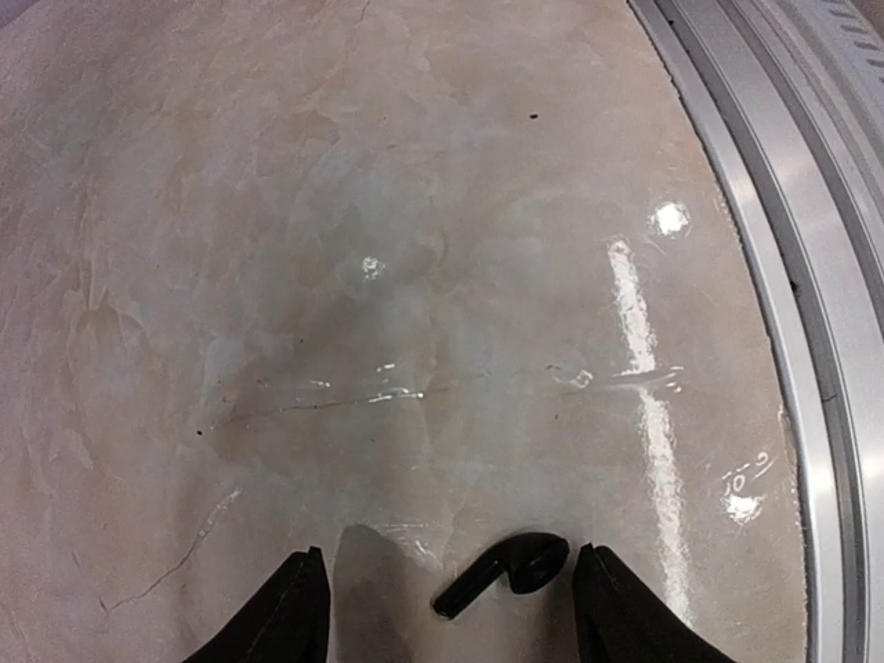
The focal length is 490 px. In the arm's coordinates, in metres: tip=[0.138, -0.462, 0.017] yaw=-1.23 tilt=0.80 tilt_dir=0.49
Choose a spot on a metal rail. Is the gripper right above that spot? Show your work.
Metal rail: at (808, 347)
Spot straight below the gripper: (456, 567)
Error right in the image ≈ 0.096 m
Error up in the image ≈ 0.046 m
Image right, in the arm's axes = (cos(yaw), sin(yaw)) = (cos(-1.23), sin(-1.23)) = (0.334, -0.942)
Image up, in the arm's axes = (-sin(yaw), cos(yaw)) = (0.942, 0.334)
Move = error right × image right + error up × image up = 0.096 × (0.334, -0.942) + 0.046 × (0.942, 0.334) = (0.075, -0.075) m
New position = tip + move = (0.138, -0.462) + (0.075, -0.075) = (0.213, -0.537) m
Length of the move = √(0.075² + (-0.075)²) = 0.106 m
Lined up (within 0.02 m)? 0.106 ≥ 0.02, so no
